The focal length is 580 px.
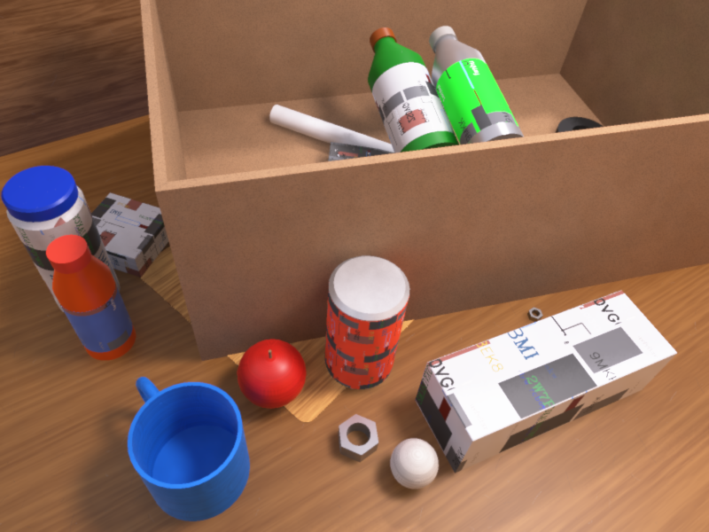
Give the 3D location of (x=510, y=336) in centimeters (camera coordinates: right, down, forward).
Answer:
(13.7, 6.2, 50.4)

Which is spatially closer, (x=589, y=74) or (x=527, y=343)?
(x=527, y=343)

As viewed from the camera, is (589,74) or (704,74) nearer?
(704,74)

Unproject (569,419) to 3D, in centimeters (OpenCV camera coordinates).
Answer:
(19.6, 14.0, 52.5)

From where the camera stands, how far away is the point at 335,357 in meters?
0.509

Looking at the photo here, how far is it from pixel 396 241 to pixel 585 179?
6.66 inches

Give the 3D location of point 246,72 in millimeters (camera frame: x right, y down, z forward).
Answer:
(-143, -257, 764)

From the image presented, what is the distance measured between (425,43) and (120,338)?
56.2 centimetres

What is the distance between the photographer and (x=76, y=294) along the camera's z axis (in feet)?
1.532

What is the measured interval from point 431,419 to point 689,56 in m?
0.519

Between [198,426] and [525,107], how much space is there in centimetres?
63.5

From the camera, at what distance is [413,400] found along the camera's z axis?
0.537 meters

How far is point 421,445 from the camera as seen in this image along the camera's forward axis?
1.543 feet

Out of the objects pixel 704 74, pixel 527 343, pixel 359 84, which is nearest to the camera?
pixel 527 343

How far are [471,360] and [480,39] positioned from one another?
0.530 meters

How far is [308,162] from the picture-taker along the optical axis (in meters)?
0.734

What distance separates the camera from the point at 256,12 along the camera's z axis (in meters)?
0.707

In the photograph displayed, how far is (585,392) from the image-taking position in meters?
0.475

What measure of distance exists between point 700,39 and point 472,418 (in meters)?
0.516

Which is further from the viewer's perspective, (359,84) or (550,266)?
(359,84)

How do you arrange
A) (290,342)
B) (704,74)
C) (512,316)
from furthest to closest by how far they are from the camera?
(704,74) > (512,316) > (290,342)

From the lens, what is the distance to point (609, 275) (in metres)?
0.631

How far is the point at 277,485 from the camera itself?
1.573 feet
